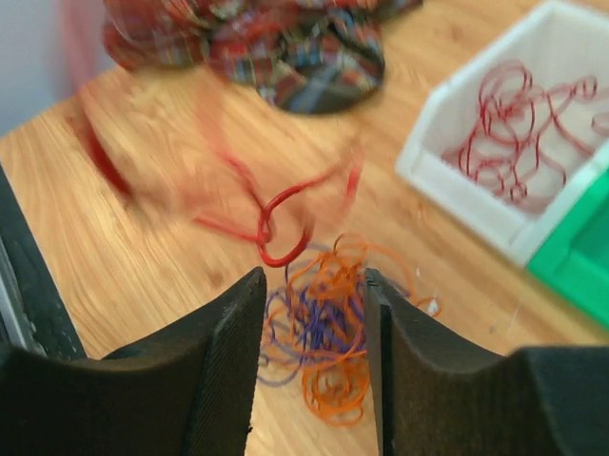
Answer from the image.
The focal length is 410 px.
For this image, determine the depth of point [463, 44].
It's about 41.3 centimetres away.
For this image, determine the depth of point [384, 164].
It's about 36.2 centimetres away.
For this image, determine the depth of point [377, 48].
It's about 40.3 centimetres away.
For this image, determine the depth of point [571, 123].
It's about 33.3 centimetres away.
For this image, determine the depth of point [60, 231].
It's about 40.8 centimetres away.
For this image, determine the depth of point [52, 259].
It's about 39.3 centimetres away.
